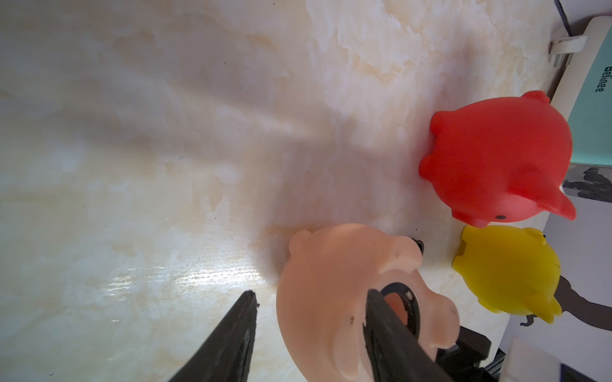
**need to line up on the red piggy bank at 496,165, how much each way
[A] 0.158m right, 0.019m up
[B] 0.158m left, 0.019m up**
A

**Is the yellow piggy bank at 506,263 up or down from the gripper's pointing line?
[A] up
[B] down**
B

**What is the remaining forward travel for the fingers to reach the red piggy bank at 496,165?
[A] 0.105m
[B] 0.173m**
A

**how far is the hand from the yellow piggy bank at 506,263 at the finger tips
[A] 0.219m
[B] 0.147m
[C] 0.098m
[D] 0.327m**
D

